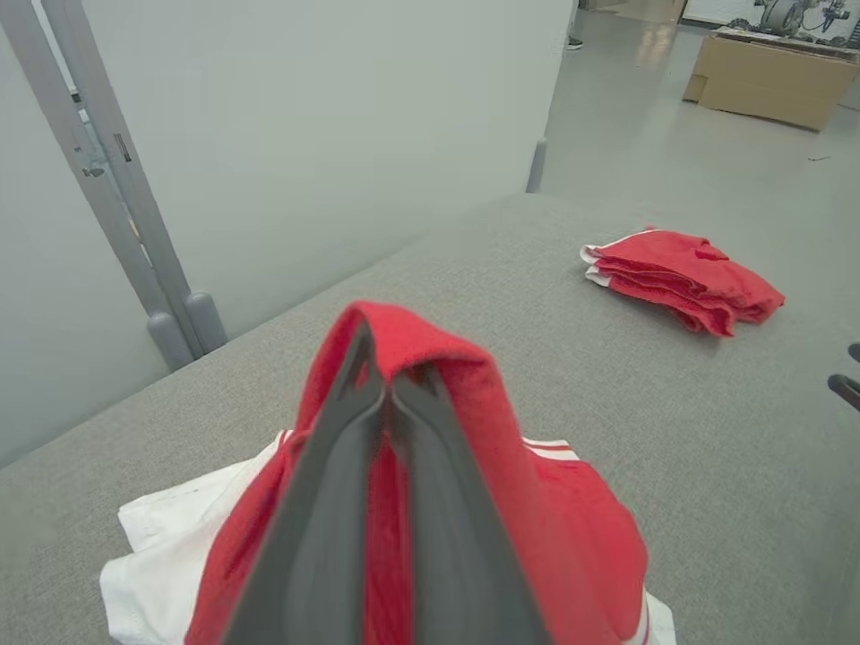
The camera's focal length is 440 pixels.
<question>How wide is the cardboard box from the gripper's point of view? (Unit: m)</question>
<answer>0.29 meters</answer>
